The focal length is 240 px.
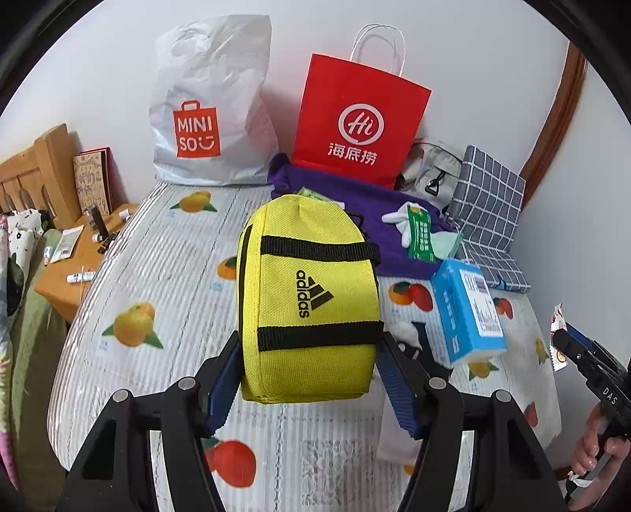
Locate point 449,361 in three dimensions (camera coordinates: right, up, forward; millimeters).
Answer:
(199, -127, 293)

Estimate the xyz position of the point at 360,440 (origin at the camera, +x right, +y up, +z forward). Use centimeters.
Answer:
(5.2, -17.8, 21.2)

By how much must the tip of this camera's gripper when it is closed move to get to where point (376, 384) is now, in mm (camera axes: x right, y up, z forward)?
(77, -95, 125)

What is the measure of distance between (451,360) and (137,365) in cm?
40.3

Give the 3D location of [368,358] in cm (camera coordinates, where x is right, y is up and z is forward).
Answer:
(2.6, -3.9, 10.5)

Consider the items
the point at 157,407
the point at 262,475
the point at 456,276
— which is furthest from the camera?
the point at 456,276

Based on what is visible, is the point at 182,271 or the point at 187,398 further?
the point at 182,271

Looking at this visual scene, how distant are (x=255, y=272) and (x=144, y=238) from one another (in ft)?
1.04

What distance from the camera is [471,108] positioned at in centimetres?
40.8

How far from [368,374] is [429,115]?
2.001ft

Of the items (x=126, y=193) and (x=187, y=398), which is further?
(x=126, y=193)

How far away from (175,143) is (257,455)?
0.47 metres

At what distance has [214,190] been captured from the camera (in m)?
0.41

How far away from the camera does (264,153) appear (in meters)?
0.40

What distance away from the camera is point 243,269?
0.11 metres

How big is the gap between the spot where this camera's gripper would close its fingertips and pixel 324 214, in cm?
6.9

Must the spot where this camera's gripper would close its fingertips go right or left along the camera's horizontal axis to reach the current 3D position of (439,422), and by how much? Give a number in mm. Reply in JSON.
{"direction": "right", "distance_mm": 38}

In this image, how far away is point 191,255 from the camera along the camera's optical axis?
315 mm

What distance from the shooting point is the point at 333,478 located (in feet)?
0.59

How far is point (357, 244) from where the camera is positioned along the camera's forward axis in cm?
13.1

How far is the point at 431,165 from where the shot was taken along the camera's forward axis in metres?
0.45

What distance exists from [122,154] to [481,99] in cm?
99.2

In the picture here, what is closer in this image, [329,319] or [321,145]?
[329,319]

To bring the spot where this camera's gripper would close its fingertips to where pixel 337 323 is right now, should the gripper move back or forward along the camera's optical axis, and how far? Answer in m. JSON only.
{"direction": "back", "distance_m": 0.024}

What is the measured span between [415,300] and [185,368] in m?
0.33

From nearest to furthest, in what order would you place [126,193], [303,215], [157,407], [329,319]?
[157,407]
[329,319]
[303,215]
[126,193]

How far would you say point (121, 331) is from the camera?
0.22m
